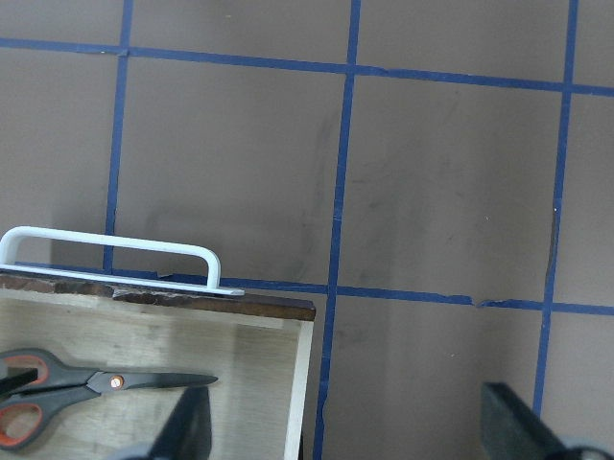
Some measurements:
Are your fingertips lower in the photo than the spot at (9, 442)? No.
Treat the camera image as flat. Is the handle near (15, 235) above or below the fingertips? In the camera image, the handle near (15, 235) is above the fingertips.
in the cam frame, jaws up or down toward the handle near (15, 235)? Up, as the camera sees it.
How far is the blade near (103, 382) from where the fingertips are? Estimated at 10.9 inches.
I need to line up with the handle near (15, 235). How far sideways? Probably 9.2 inches left.
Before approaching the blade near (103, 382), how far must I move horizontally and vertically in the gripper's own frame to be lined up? Move 7.1 inches left and 3.3 inches down.
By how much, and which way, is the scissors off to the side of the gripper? It's 8.3 inches left.
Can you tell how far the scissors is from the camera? I'd say 14.0 inches.
